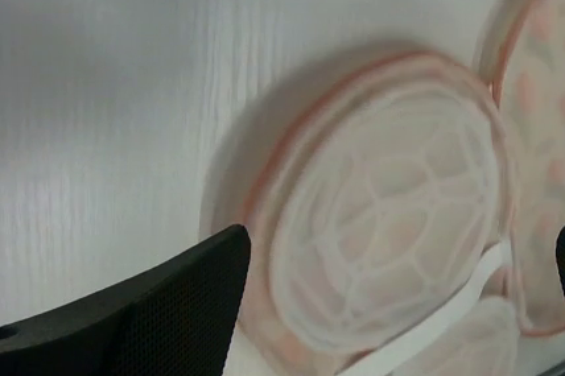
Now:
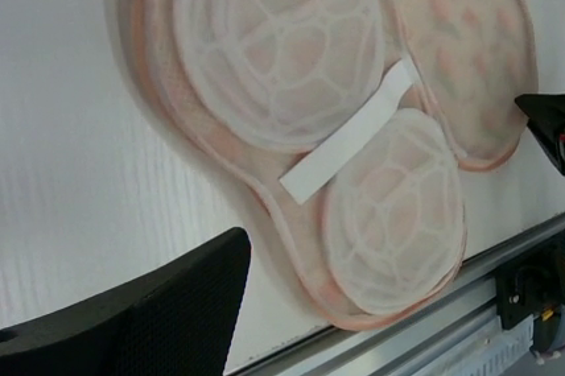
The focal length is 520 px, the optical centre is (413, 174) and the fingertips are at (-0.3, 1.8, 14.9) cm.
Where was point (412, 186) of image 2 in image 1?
[465, 355]
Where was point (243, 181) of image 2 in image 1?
out of view
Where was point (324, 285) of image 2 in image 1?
out of view
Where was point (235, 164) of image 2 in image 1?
[294, 370]
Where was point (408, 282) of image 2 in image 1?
out of view
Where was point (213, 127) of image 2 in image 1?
[281, 336]
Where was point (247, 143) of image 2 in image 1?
[313, 350]
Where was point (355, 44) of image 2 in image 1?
[458, 229]
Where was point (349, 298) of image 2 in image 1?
out of view
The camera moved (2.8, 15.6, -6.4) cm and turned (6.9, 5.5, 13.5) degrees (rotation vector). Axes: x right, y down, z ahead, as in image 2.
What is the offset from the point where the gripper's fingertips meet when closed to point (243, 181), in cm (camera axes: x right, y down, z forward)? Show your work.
In image 1: out of view, so can't triangulate
Estimated depth ≈ 30.3 cm
Right of the camera = (x - centre x) · depth / focal length = (243 - 413) · 30.3 / 520 = -9.9 cm
Down from the camera = (y - centre y) · depth / focal length = (181 - 174) · 30.3 / 520 = 0.4 cm
Offset = (right, down, depth) - fingertips = (-9.9, 0.4, 30.3) - (-0.3, 1.8, 14.9) = (-9.6, -1.4, 15.4) cm
Would the fingertips close on that exact spot? no
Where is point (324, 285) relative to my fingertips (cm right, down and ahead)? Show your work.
In image 1: out of view, so can't triangulate
Estimated depth ≈ 33.0 cm
Right of the camera = (x - centre x) · depth / focal length = (324 - 413) · 33.0 / 520 = -5.6 cm
Down from the camera = (y - centre y) · depth / focal length = (285 - 174) · 33.0 / 520 = 7.0 cm
Offset = (right, down, depth) - fingertips = (-5.6, 7.0, 33.0) - (-0.3, 1.8, 14.9) = (-5.3, 5.2, 18.1) cm
Would the fingertips close on that exact spot? no
